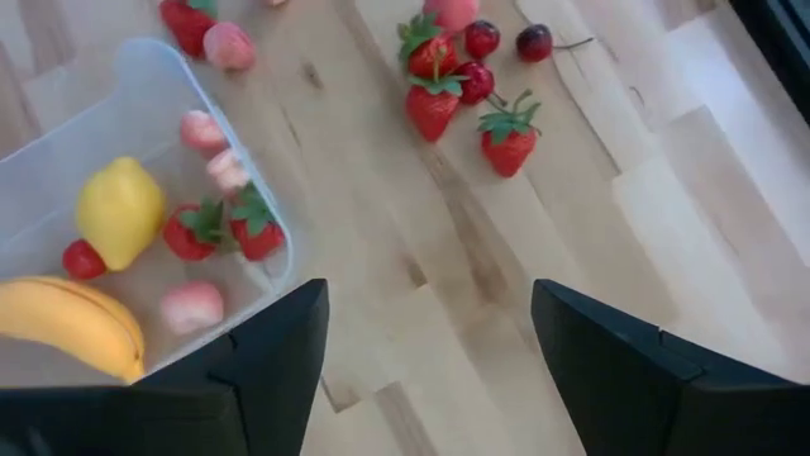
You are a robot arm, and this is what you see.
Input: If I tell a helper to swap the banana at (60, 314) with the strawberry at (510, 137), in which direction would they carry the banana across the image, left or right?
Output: Right.
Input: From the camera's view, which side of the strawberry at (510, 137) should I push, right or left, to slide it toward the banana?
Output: Right.
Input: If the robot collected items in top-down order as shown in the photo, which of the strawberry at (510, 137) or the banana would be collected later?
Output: The banana.
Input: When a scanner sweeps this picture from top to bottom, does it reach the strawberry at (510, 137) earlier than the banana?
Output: Yes.
